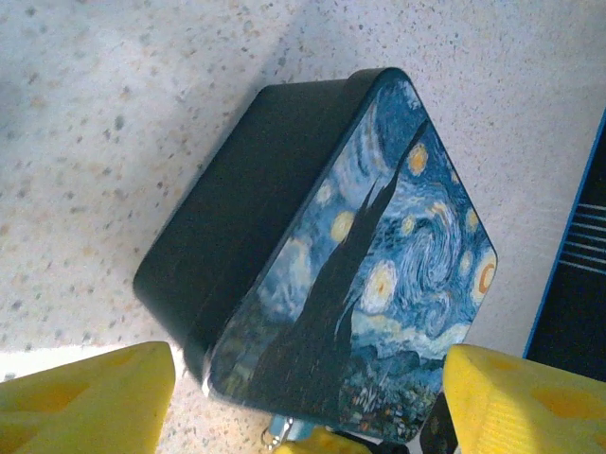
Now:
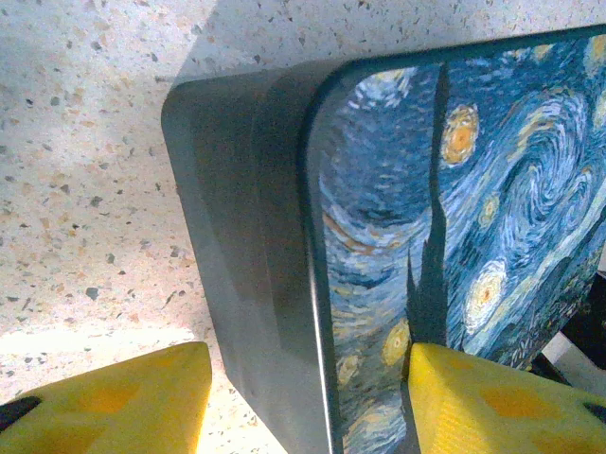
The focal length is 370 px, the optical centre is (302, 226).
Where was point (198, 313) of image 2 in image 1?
hidden
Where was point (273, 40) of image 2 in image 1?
[173, 170]
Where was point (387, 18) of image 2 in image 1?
hidden
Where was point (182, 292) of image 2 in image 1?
hidden
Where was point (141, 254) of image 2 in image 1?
[56, 342]
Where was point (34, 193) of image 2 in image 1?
out of view
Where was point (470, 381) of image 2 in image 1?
on the gripper
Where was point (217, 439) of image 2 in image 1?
out of view
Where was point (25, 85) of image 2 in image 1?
out of view
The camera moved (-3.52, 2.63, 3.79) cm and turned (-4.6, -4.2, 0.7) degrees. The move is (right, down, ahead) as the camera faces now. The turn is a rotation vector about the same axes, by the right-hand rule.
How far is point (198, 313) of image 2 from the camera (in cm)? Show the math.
In image 1: hidden, so can't triangulate
Depth by eye ≈ 13.7 cm
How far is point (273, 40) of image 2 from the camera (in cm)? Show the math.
In image 1: (173, 170)
Lens distortion: small
Corrected for the turn = (173, 170) rotated by (4.6, 4.2, -0.7) degrees = (200, 142)
Shift in y = 142 - 40 = 102 px
Pixels from centre = 142 - 226 = -84 px
Depth = (focal length · move down - pixels from centre · move ahead) / shift = (370 · 2.63 - (-84) · 3.79) / 102 = (973.1 - (-318.36)) / 102 = 1291.46 / 102 = 12.7 cm
